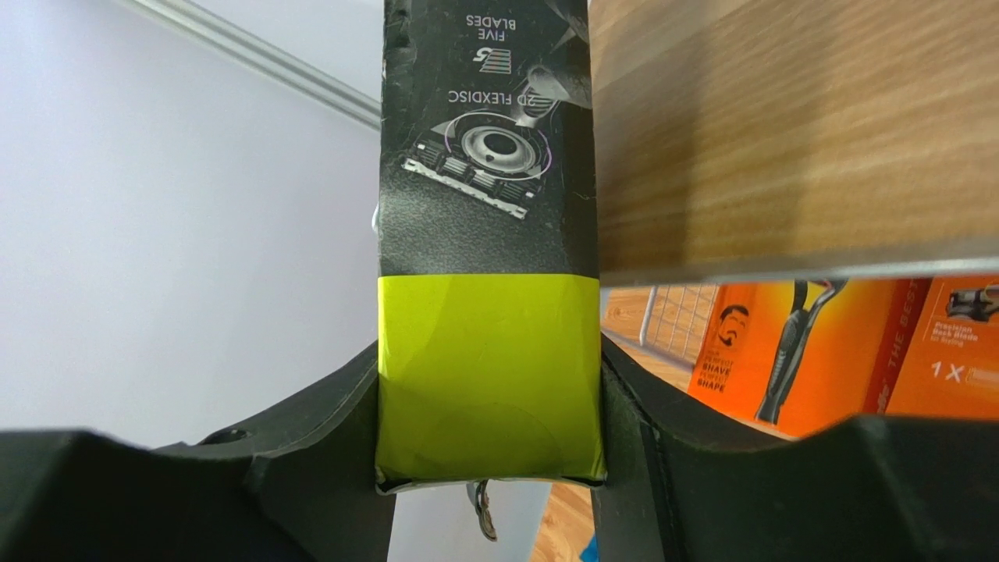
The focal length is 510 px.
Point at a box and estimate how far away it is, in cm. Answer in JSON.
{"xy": [802, 352], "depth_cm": 25.4}
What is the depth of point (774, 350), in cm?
26.8
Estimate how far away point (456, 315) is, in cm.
10.6
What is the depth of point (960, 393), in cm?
19.1
